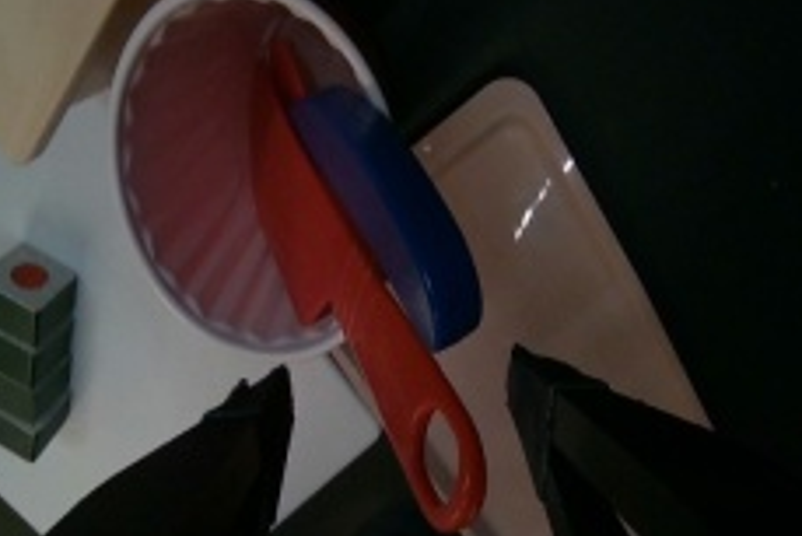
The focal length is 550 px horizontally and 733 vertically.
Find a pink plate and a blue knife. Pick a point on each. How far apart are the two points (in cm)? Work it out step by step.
Pink plate: pixel (548, 243), depth ~ 28.2 cm
Blue knife: pixel (401, 208), depth ~ 14.3 cm
Gap in the image plane ~ 8.3 cm
Depth gap = 28.2 - 14.3 = 13.9 cm
Total distance = sqrt(gap in the image plane**2 + depth gap**2) = sqrt(8.3**2 + 13.9**2) = 16.2 cm
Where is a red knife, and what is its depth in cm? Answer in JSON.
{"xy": [362, 313], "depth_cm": 17.4}
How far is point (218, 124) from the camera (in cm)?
23.9
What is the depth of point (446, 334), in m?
0.14
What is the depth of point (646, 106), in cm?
25.3
